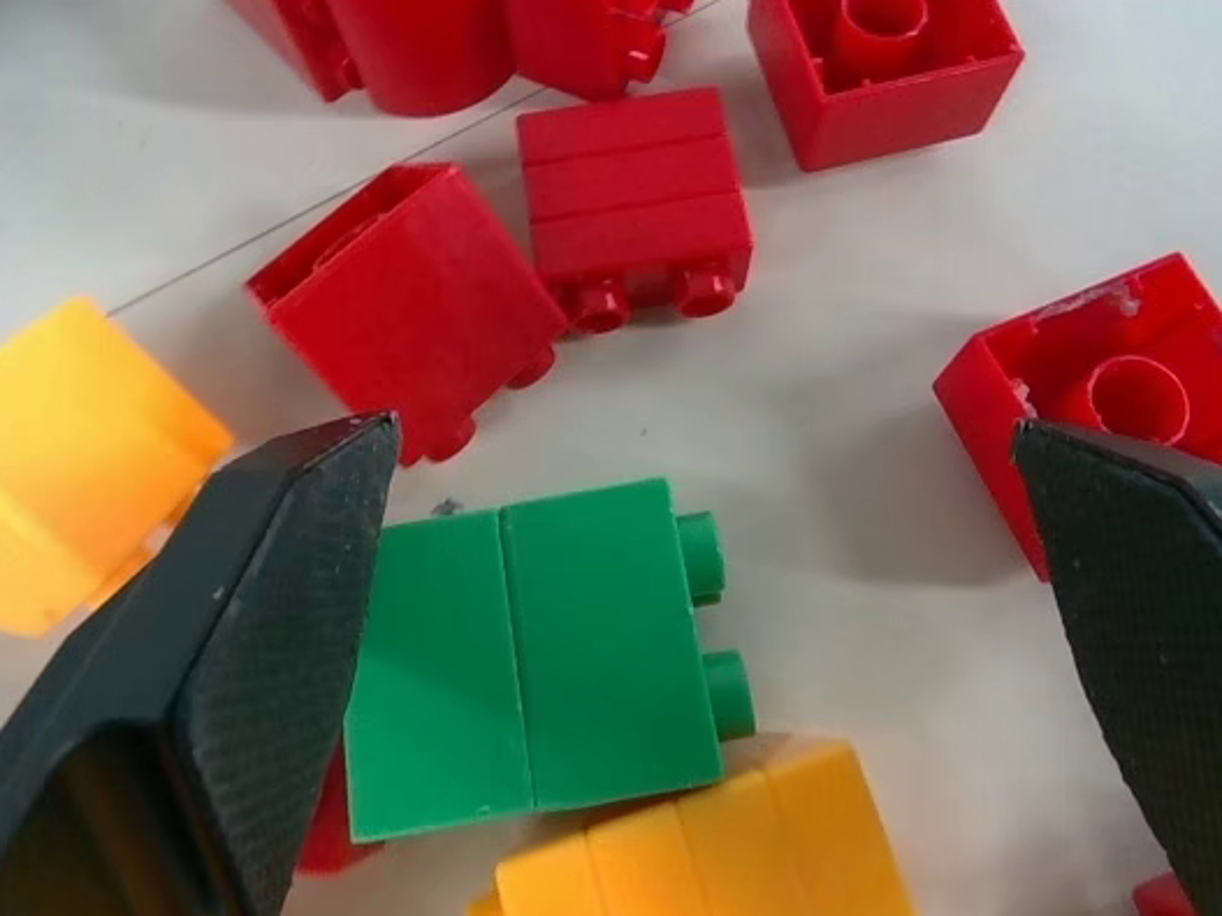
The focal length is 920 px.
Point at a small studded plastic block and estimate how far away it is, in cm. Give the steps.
Pixel: (886, 49)
Opposite edges: (761, 62), (1001, 9)
Size in pixels = sqrt((1001 - 761)^2 + (62 - 9)^2) = 246 px
Physical size ≈ 3.6 cm
Distance = focal length * physical size / size in pixels = 920 * 3.6 / 246 = 13.5 cm
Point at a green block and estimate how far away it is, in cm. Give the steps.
Pixel: (434, 727)
Opposite edges: (408, 525), (443, 827)
Size in pixels = sqrt((443 - 408)^2 + (827 - 525)^2) = 304 px
Physical size ≈ 3.4 cm
Distance = focal length * physical size / size in pixels = 920 * 3.4 / 304 = 10.3 cm
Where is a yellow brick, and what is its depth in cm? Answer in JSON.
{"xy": [641, 854], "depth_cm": 9.4}
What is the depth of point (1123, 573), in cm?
8.0
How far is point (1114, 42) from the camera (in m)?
0.154
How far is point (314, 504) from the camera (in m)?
0.076
